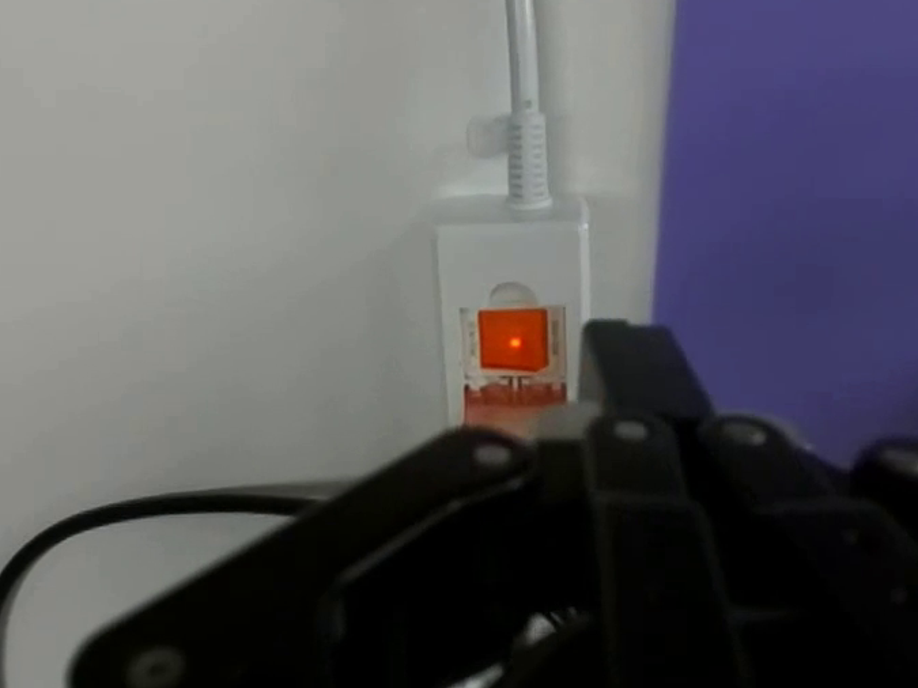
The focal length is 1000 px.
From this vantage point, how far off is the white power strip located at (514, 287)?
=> Looks like 315 mm.
